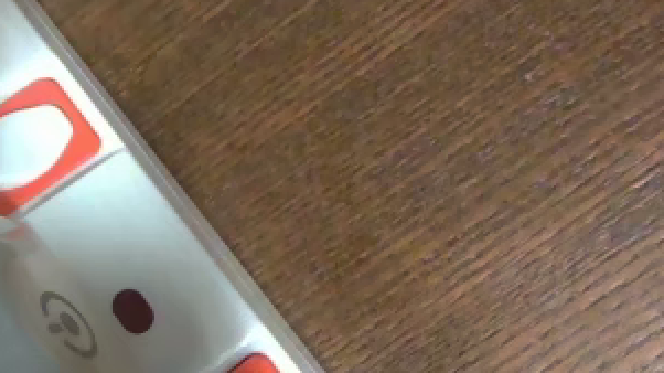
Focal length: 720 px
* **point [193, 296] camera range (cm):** 11.0
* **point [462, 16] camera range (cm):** 12.7
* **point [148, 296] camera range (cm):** 11.0
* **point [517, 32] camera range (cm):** 12.6
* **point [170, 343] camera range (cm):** 10.9
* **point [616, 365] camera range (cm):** 12.3
